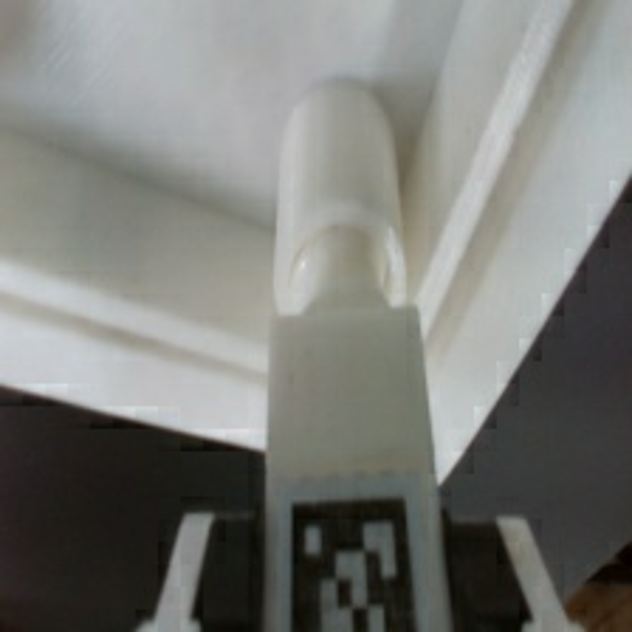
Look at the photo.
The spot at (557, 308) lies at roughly 158 millimetres from the camera.
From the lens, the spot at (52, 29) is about 111 millimetres away.
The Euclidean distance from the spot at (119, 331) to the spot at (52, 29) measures 45 millimetres.
